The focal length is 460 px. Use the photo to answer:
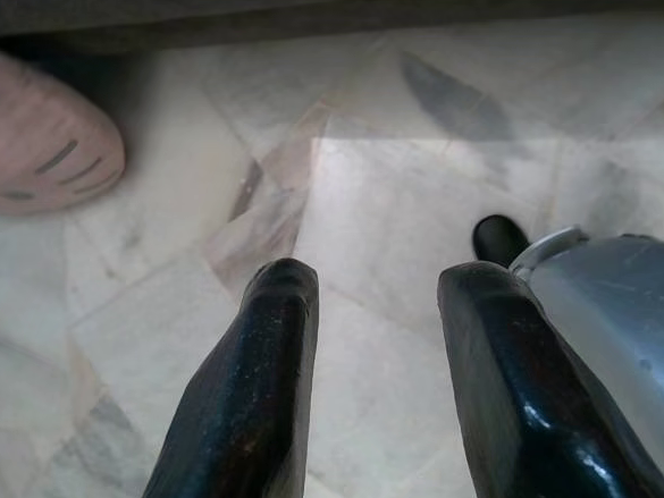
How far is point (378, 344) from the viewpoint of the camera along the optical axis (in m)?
0.66

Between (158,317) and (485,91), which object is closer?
(485,91)

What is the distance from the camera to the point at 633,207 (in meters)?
0.57

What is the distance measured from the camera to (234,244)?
71.5 cm

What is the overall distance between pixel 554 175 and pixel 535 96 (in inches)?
4.18

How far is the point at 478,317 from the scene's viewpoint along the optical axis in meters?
0.07

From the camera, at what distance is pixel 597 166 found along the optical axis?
57.8cm

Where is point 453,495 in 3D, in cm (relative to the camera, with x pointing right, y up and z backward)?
(16.9, -34.2, -63.2)

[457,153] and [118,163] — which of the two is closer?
[457,153]

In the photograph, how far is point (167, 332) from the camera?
754 millimetres

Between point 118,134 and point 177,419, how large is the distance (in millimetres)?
747

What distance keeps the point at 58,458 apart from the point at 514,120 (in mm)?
949

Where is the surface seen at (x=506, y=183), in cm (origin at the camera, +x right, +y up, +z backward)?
(23.3, 8.8, -60.6)

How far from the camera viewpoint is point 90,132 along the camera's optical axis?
63.3 centimetres

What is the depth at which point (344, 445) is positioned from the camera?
0.67 metres

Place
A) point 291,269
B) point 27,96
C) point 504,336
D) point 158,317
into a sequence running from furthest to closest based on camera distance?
1. point 158,317
2. point 27,96
3. point 291,269
4. point 504,336

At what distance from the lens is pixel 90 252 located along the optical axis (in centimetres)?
79.3

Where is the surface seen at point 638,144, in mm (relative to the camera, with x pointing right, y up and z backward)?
(387, 132, -566)

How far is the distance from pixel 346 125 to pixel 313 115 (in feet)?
0.17

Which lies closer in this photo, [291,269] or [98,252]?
[291,269]

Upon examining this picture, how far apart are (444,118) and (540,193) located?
0.16m

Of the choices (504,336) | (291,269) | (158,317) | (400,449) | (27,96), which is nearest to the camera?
(504,336)

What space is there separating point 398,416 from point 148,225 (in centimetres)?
49.2
